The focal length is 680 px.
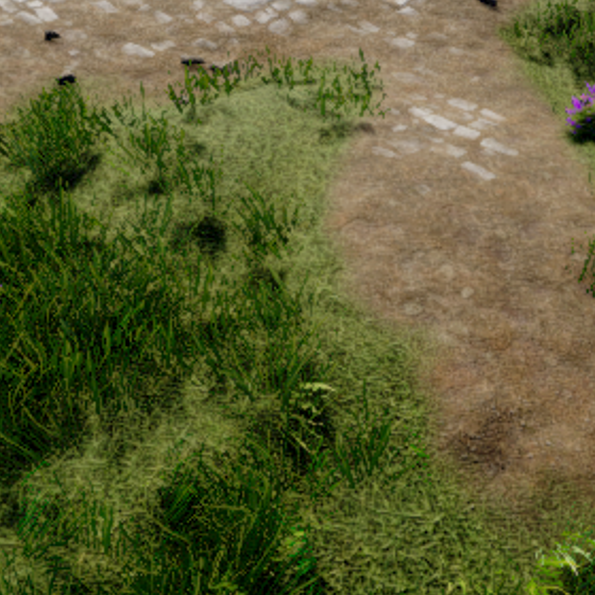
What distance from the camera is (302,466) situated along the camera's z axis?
3.85 meters

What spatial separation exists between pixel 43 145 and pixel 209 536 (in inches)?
173

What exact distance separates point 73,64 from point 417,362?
5.79 meters

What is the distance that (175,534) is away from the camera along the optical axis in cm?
338

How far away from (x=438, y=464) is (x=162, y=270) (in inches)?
87.5

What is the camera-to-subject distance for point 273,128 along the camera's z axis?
6323 millimetres

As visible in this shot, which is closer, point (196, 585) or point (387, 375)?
point (196, 585)

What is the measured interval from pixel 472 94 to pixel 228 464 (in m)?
5.33

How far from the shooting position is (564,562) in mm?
3390

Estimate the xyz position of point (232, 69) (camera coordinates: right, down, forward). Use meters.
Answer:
(-0.67, -2.57, 7.54)

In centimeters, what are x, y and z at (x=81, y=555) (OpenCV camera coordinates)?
(-97, 119, 360)

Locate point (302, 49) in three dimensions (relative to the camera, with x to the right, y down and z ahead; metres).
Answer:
(0.10, -3.10, 8.27)

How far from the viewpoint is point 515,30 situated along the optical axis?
849 centimetres

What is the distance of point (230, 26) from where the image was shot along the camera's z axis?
8527 mm

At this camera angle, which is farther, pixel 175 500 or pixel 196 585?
pixel 175 500

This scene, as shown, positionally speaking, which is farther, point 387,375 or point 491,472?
point 387,375

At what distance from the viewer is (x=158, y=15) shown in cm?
869

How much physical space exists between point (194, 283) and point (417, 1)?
6.07 m

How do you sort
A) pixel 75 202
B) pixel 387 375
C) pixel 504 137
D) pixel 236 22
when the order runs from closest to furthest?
pixel 387 375 → pixel 75 202 → pixel 504 137 → pixel 236 22

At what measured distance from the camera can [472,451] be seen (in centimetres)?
386

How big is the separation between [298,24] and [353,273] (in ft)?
16.6

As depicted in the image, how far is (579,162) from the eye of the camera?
5.95m

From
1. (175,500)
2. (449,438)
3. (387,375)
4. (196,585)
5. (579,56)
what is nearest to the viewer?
(196,585)
